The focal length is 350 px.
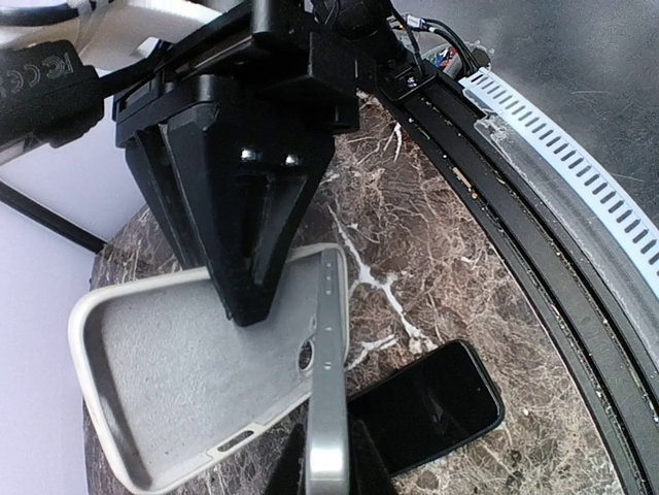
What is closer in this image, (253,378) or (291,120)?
(291,120)

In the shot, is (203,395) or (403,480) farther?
(403,480)

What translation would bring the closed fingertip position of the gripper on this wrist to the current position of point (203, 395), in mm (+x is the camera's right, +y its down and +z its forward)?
(-47, 1, 28)

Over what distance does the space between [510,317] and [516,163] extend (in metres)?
0.141

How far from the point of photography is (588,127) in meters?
0.254

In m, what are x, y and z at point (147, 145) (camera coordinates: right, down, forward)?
(-0.062, -0.037, 0.113)

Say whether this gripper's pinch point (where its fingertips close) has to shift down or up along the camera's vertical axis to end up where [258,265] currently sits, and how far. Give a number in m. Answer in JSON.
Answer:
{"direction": "up", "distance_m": 0.048}

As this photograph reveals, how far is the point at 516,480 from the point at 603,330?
0.124 metres

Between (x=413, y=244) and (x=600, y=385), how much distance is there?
0.200 metres

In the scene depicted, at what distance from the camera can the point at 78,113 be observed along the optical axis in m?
0.071

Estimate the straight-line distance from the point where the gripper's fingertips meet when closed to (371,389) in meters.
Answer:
0.185

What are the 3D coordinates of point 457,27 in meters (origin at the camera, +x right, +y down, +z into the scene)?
(0.192, -0.310, 0.403)

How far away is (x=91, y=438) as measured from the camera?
18.18 inches

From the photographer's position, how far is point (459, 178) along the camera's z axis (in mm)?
320

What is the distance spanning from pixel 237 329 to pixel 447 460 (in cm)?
19.5

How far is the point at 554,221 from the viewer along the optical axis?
24.7 centimetres

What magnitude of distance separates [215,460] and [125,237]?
67.6 cm

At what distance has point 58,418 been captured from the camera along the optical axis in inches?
19.06

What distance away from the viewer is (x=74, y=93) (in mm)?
68

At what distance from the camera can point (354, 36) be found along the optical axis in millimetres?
374

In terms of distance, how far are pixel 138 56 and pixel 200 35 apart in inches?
1.13

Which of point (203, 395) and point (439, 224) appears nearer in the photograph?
point (203, 395)

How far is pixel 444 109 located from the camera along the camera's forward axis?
0.356m

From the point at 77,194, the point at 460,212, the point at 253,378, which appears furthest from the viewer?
the point at 77,194

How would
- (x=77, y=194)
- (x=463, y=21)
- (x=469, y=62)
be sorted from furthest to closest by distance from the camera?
(x=77, y=194)
(x=463, y=21)
(x=469, y=62)

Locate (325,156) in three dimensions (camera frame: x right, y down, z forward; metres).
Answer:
(0.002, -0.038, 0.141)

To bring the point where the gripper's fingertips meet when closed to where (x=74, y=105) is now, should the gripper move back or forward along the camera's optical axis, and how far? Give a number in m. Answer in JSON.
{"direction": "back", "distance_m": 0.024}
